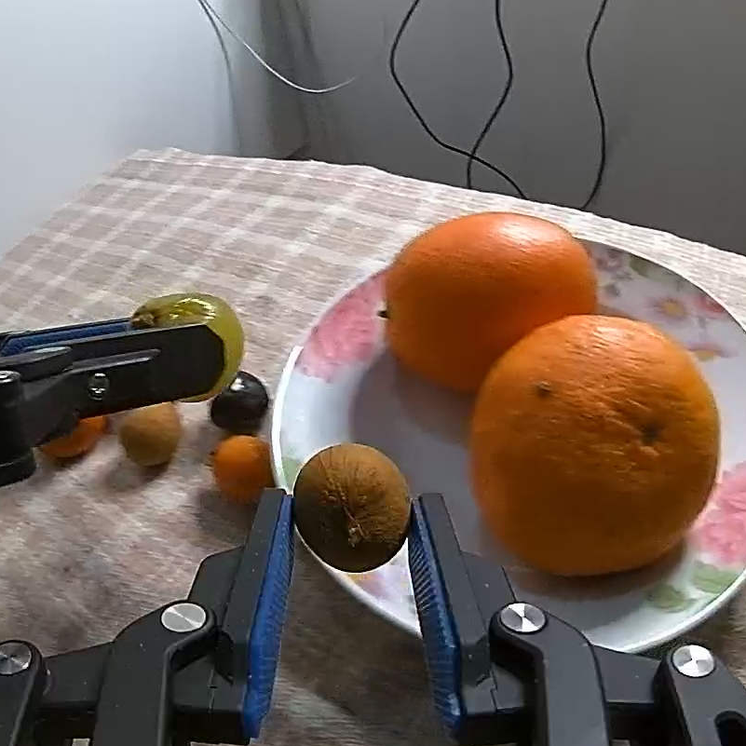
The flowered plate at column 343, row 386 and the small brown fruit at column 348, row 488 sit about 9.7 cm from each other.
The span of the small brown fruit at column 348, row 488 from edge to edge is 2.4 cm.
